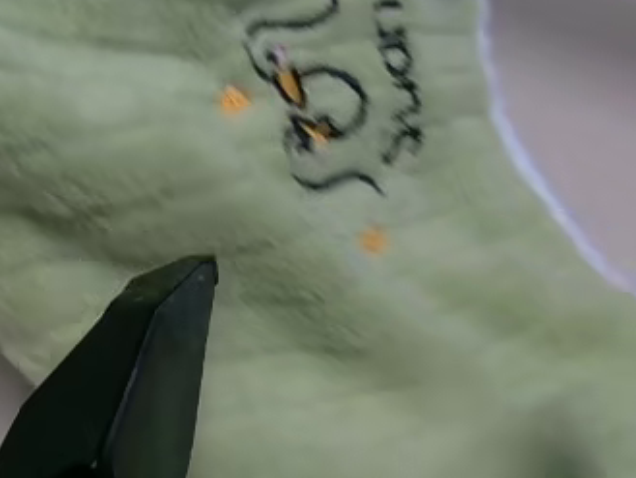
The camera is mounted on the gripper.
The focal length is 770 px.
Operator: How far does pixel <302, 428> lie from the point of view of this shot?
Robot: 158 mm
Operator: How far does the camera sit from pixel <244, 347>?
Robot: 162 mm
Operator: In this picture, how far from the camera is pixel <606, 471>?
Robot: 163 mm
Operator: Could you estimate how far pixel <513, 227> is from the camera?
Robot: 202 mm
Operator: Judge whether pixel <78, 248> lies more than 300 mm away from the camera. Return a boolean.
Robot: False
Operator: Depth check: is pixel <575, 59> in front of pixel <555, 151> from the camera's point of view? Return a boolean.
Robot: False
